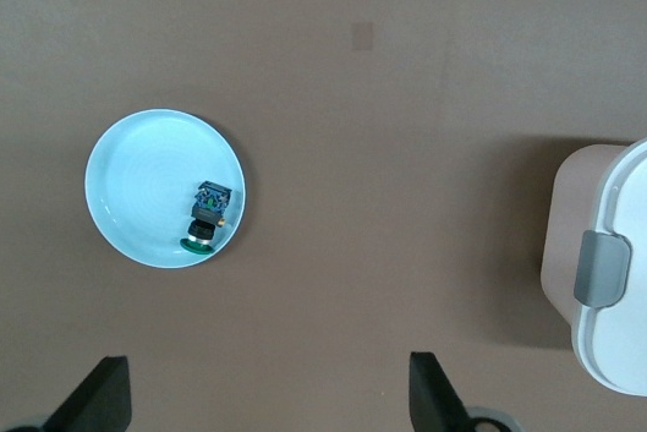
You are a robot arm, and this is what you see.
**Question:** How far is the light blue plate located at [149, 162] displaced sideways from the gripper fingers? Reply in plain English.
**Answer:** For the light blue plate: 166 millimeters left.

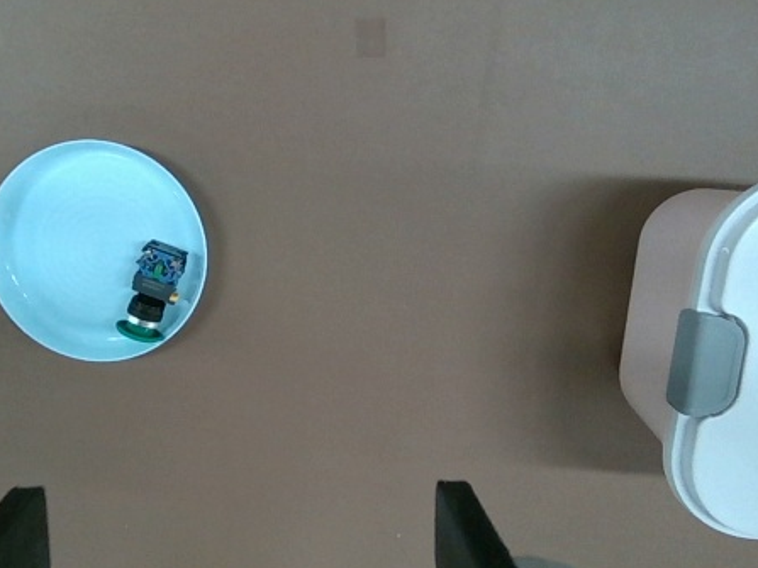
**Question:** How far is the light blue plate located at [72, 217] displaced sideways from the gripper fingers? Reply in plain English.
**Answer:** For the light blue plate: 168 millimeters left.

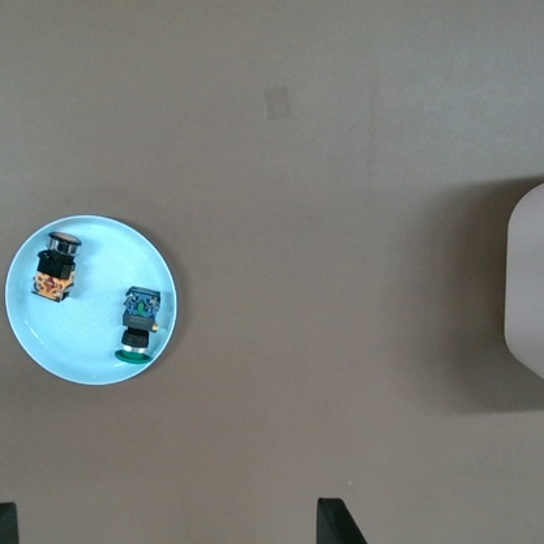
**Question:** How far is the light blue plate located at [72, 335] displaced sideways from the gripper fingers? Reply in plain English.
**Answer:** For the light blue plate: 135 millimeters left.

